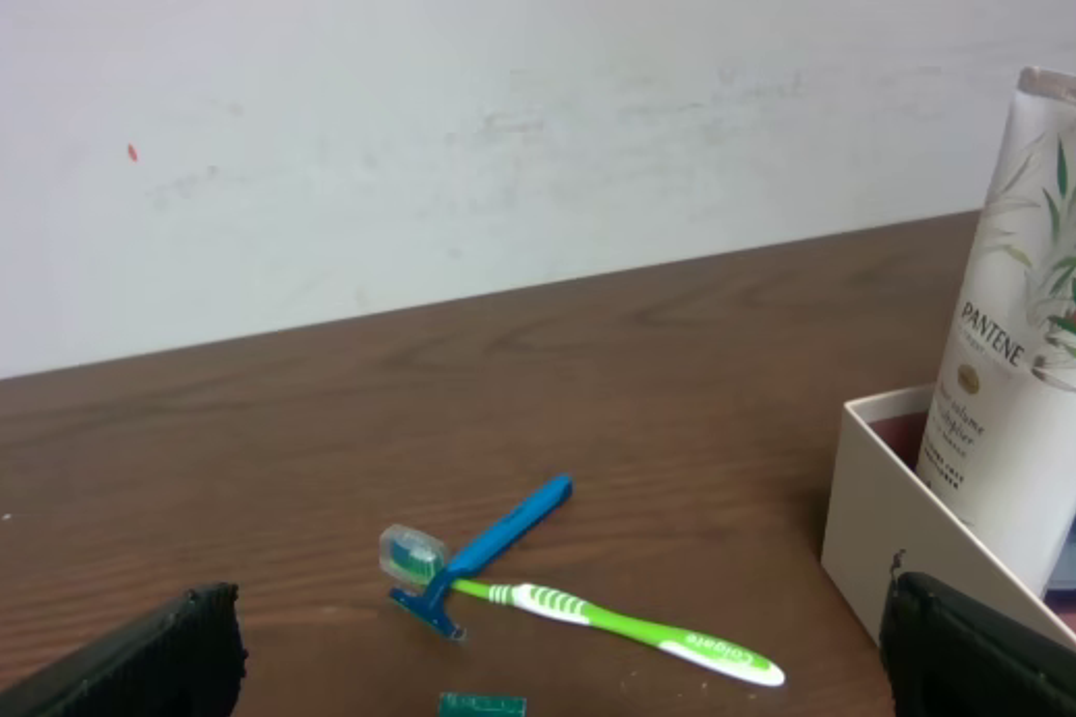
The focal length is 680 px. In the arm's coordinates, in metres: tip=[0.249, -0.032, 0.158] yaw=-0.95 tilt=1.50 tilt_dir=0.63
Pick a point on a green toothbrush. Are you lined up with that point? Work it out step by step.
Green toothbrush: at (411, 550)
Going straight down, the gripper lands: below the image
Offset right in the image ≈ -0.077 m
Offset up in the image ≈ 0.168 m
Image right, in the arm's axes = (cos(yaw), sin(yaw)) = (cos(-0.95), sin(-0.95)) = (0.582, -0.813)
Image up, in the arm's axes = (-sin(yaw), cos(yaw)) = (0.813, 0.582)
Move = offset right × image right + offset up × image up = -0.077 × (0.582, -0.813) + 0.168 × (0.813, 0.582) = (0.092, 0.160) m
New position = tip + move = (0.249, -0.032) + (0.092, 0.160) = (0.341, 0.128) m
Length of the move = √(0.092² + 0.160²) = 0.185 m
Lined up (within 0.02 m)? 0.185 ≥ 0.02, so no
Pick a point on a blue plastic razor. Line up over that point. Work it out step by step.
Blue plastic razor: at (531, 510)
Going straight down, the gripper lands: below the image
Offset right in the image ≈ -0.022 m
Offset up in the image ≈ 0.204 m
Image right, in the arm's axes = (cos(yaw), sin(yaw)) = (cos(-0.95), sin(-0.95)) = (0.582, -0.813)
Image up, in the arm's axes = (-sin(yaw), cos(yaw)) = (0.813, 0.582)
Move = offset right × image right + offset up × image up = -0.022 × (0.582, -0.813) + 0.204 × (0.813, 0.582) = (0.153, 0.137) m
New position = tip + move = (0.249, -0.032) + (0.153, 0.137) = (0.402, 0.105) m
Length of the move = √(0.153² + 0.137²) = 0.205 m
Lined up to begin with (within 0.02 m)? 0.205 ≥ 0.02, so no
